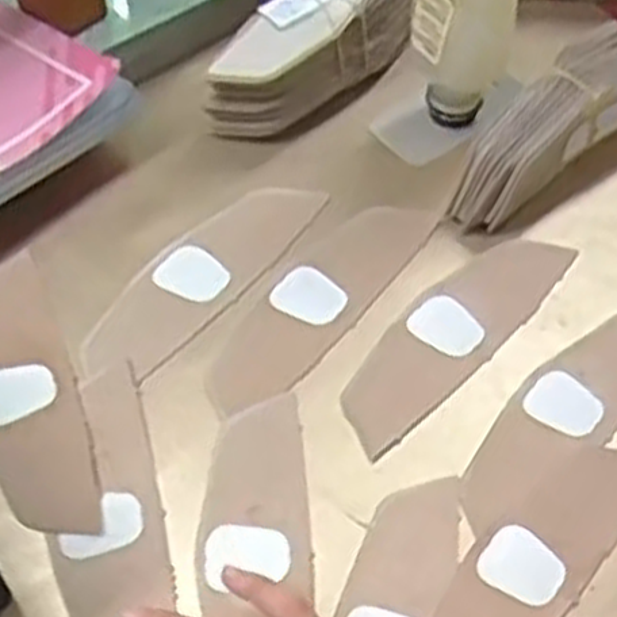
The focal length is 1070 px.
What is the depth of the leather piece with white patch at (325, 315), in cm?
58.1
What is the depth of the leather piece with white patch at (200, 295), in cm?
58.5
